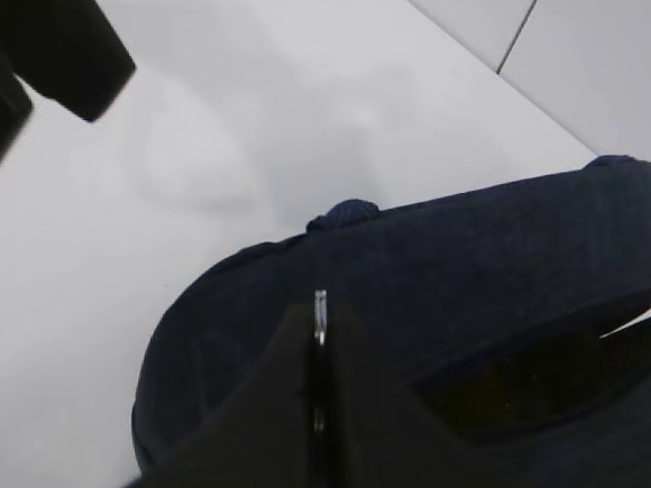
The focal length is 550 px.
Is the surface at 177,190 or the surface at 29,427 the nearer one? the surface at 29,427
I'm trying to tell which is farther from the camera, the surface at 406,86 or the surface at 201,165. the surface at 406,86
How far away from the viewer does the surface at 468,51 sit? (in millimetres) 593 millimeters
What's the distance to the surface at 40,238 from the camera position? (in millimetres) 390 millimeters
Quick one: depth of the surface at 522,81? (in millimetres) 557 millimeters
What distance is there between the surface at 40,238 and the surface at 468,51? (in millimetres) 457 millimeters
